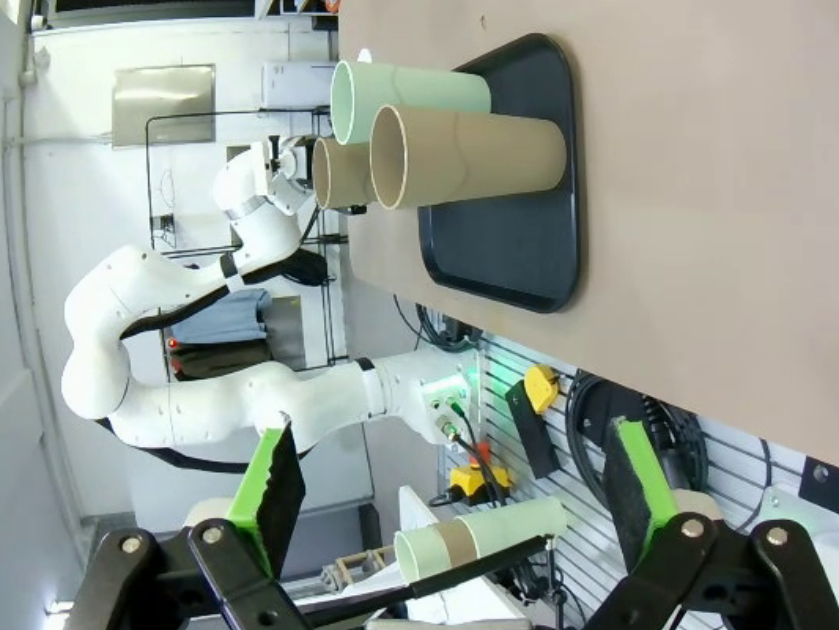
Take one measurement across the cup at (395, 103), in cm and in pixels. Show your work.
Real size ≈ 17.3 cm
Edges: (331, 103), (490, 103)
Size in pixels = 490 - 331 = 159 px
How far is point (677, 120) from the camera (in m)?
0.375
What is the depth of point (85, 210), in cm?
370.1
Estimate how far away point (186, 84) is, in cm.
381.8
